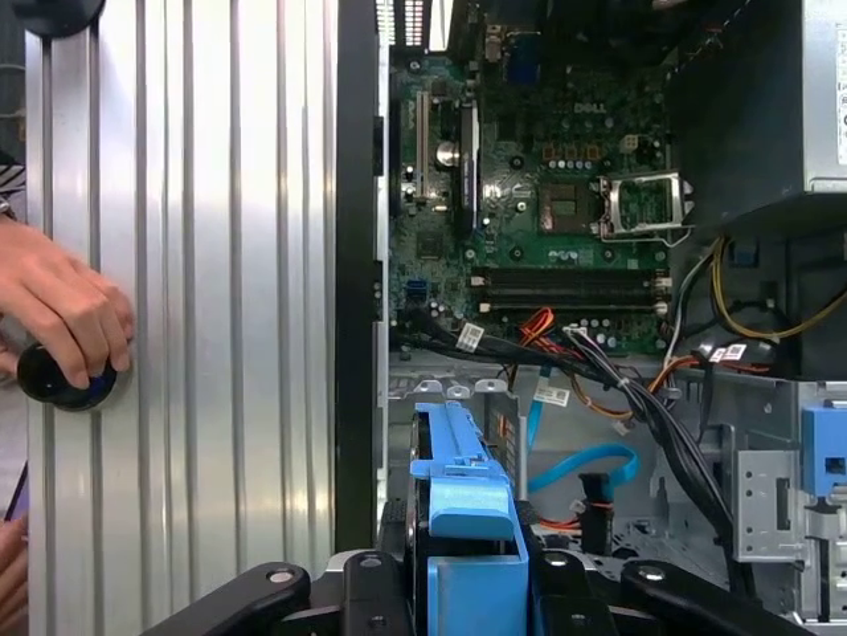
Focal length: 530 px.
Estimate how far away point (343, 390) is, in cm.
26.6
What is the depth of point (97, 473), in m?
0.440
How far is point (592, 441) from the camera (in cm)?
44.3
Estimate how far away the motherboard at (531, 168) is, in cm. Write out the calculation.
Real size ~ 21.2 cm
Edges: (517, 324), (541, 69)
Size in the image = sqrt((541 - 517)**2 + (324 - 69)**2) = 256 px
Depth = focal length * real size / size in the image = 530 * 21.2 / 256 = 43.9 cm
